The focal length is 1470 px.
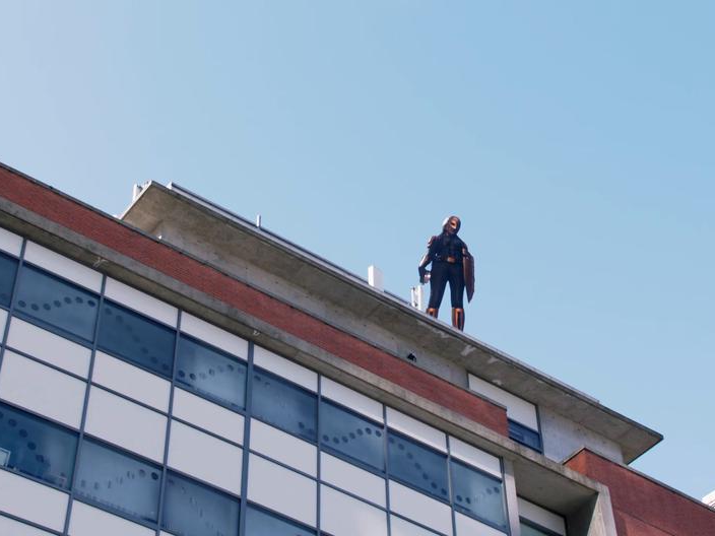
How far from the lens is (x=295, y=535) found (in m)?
28.1

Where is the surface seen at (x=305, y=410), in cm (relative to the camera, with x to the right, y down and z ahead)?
(-109, 297, 3051)

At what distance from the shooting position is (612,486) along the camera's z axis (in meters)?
35.3

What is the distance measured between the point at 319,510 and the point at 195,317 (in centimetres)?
475

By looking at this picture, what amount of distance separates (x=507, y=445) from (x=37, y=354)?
38.8ft

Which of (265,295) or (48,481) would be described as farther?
(265,295)

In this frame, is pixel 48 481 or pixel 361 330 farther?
pixel 361 330

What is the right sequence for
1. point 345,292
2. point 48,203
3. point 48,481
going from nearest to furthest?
point 48,481
point 48,203
point 345,292

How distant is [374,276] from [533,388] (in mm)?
5356

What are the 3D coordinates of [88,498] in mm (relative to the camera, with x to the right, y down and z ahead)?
(-4677, 4024, 25418)

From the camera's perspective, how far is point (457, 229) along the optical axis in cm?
4229

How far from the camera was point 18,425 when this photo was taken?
25.4 metres

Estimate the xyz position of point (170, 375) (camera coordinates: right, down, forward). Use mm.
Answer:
(-3656, 2091, 28520)

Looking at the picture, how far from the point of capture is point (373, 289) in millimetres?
37206

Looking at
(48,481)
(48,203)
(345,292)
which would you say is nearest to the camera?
(48,481)

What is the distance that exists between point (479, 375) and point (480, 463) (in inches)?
233

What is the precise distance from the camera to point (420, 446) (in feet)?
106

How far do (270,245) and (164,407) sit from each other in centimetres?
882

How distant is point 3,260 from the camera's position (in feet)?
90.8

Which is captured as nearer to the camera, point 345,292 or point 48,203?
point 48,203

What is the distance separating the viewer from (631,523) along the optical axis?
34.8 metres

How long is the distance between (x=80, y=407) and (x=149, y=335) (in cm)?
298

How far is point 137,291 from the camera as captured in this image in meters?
29.6
